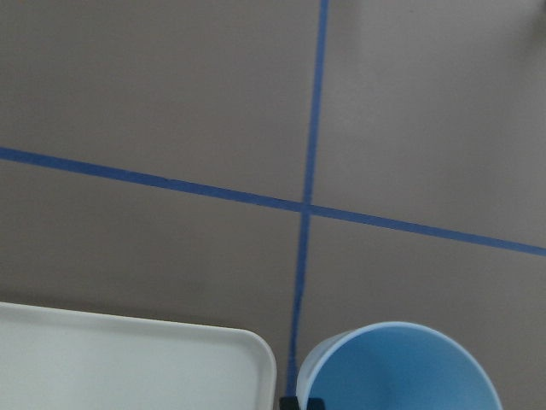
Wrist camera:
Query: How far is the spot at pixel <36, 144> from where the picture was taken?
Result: Roughly 327 mm.
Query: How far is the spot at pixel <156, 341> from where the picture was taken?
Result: Roughly 314 mm.
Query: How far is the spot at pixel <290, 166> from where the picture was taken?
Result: Roughly 394 mm.
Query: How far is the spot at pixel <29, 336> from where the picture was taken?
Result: Roughly 289 mm.
